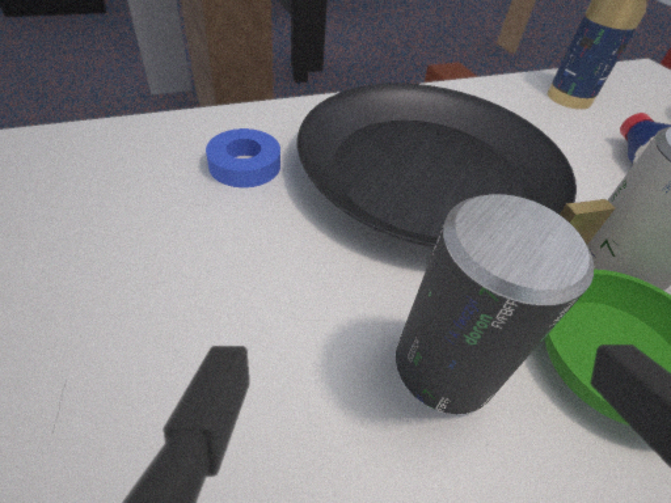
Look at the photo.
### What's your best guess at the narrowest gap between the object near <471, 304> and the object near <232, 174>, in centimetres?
19.0 cm

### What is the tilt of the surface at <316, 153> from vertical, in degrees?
59°

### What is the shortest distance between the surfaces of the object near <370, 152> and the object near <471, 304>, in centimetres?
4.6 cm

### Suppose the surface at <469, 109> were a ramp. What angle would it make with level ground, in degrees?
37°

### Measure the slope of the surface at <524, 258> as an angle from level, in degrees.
0°

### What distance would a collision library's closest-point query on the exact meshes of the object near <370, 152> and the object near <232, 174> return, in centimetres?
1.9 cm

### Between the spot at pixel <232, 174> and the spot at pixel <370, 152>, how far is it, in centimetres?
14.1 cm

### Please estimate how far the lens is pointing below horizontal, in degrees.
47°

